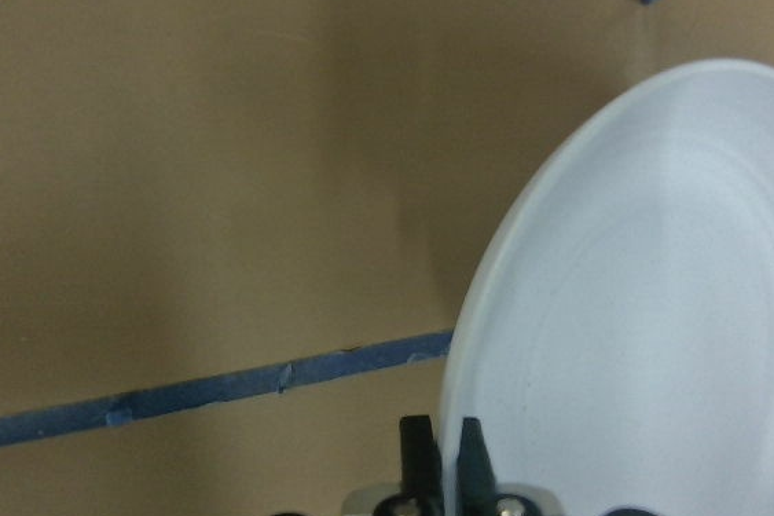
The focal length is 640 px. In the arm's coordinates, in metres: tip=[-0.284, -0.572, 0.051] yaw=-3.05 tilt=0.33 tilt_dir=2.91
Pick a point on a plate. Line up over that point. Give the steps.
Plate: pixel (637, 363)
Going straight down, the gripper lands at: (369, 360)
Error right in the picture: about 0.071 m
Error up in the picture: about 0.009 m
Picture right, in the arm's axes = (cos(yaw), sin(yaw)) = (cos(-3.05), sin(-3.05)) = (-0.996, -0.091)
Picture up, in the arm's axes = (-sin(yaw), cos(yaw)) = (0.091, -0.996)
Move = error right * picture right + error up * picture up = 0.071 * (-0.996, -0.091) + 0.009 * (0.091, -0.996) = (-0.070, -0.015) m
New position = tip + move = (-0.284, -0.572) + (-0.070, -0.015) = (-0.354, -0.587) m
Distance to move = sqrt((-0.070)^2 + (-0.015)^2) = 0.072 m
Lined up already (within 0.02 m)? 0.072 >= 0.02, so no
